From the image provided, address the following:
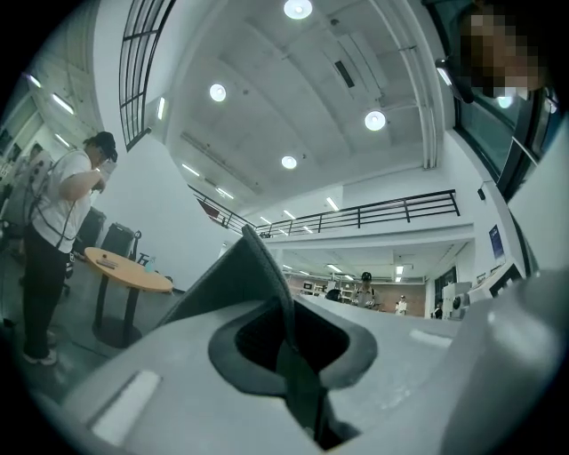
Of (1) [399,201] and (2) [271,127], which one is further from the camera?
(2) [271,127]

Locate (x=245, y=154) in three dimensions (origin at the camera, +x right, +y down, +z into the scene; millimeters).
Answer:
(-1620, -2998, 4921)

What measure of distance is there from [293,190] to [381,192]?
326.8 centimetres

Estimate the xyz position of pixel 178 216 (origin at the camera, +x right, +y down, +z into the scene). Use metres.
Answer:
(-2.782, -0.300, 2.925)

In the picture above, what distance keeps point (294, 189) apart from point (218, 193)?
4.75 m

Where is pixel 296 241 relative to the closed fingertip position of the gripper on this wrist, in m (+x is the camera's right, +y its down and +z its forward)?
(0.320, 0.358, 3.982)

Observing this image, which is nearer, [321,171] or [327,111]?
[327,111]

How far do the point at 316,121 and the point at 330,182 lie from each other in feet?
6.60

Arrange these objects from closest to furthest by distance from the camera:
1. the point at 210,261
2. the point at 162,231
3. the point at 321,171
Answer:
1. the point at 162,231
2. the point at 210,261
3. the point at 321,171

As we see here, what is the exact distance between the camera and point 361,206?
327.9 cm

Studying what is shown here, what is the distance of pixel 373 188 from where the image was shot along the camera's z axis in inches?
131.09

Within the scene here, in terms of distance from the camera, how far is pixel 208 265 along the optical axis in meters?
3.46

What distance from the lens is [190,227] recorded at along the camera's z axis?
3.17 meters

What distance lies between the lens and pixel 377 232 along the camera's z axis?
2590mm

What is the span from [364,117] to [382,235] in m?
3.26

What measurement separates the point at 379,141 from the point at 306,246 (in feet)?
13.11

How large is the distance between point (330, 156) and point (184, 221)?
5.01 metres

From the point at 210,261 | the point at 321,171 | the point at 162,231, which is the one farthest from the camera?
the point at 321,171

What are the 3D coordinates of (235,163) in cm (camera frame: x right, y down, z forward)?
(-224.9, -289.0, 541.5)

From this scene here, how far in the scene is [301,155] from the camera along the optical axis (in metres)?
4.50

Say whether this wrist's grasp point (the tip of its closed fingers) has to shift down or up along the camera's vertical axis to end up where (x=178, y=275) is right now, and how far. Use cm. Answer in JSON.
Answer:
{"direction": "down", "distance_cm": 118.3}

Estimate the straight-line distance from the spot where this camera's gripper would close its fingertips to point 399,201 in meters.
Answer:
3.80

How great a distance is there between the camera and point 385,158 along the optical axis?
10.729 feet

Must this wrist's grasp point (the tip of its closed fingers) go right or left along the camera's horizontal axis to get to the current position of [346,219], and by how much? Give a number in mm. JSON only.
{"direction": "right", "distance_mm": 1664}

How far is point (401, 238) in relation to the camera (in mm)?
2265

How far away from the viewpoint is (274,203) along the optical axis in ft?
19.76
